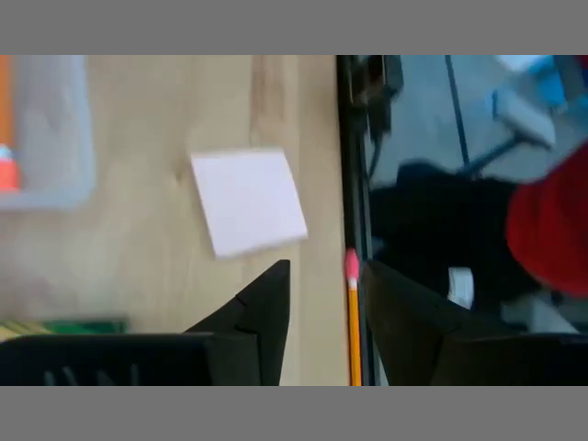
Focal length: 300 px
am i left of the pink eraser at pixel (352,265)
Yes
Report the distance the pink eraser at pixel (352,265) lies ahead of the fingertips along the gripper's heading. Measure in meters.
0.139 meters
